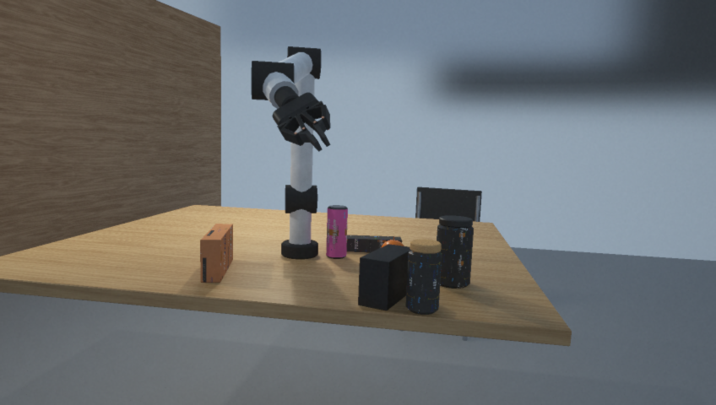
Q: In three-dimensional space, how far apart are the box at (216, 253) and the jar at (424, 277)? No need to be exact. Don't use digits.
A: Seventeen inches.
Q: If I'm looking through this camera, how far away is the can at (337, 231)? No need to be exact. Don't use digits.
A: Forty-eight inches.
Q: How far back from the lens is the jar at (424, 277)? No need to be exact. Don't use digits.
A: Thirty-three inches.
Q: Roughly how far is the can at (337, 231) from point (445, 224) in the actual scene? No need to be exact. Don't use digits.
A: Twelve inches.
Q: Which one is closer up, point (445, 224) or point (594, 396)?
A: Point (445, 224).
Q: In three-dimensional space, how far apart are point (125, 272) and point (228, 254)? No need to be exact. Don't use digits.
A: Nine inches.
